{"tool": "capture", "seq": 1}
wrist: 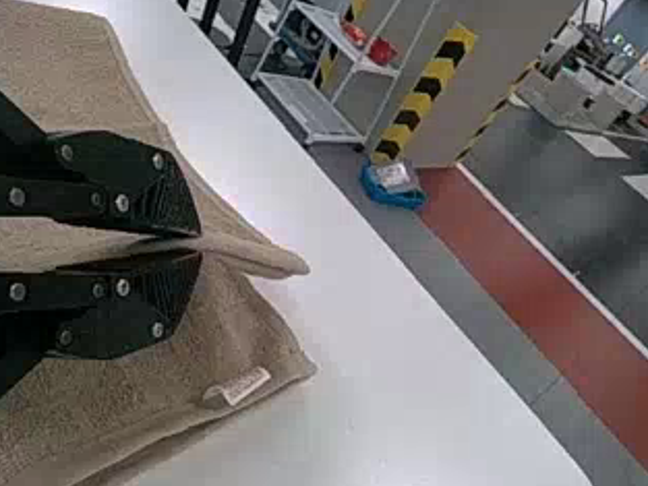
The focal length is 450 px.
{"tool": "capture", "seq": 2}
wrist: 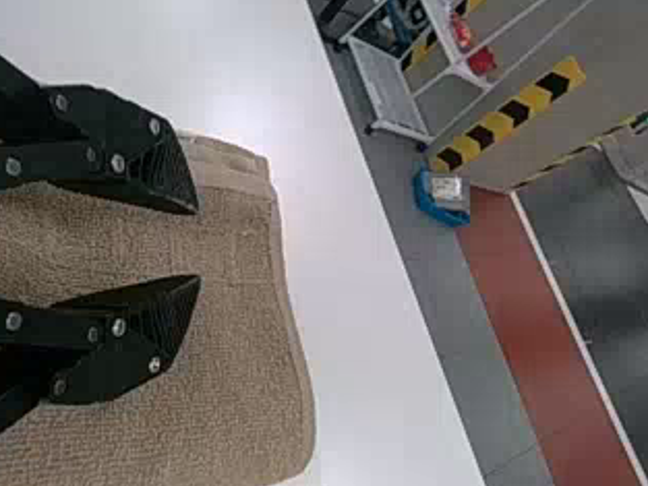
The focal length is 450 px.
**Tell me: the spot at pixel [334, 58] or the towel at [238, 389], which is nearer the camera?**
The nearer one is the towel at [238, 389].

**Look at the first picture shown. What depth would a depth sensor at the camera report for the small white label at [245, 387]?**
Maybe 0.25m.

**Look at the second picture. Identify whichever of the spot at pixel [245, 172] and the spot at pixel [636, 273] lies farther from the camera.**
The spot at pixel [636, 273], by depth.

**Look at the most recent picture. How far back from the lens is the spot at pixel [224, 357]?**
The depth is 0.24m.

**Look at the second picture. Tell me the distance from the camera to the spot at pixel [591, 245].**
Around 3.49m.

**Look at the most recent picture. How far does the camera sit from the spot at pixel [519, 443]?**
Estimated at 1.71m.

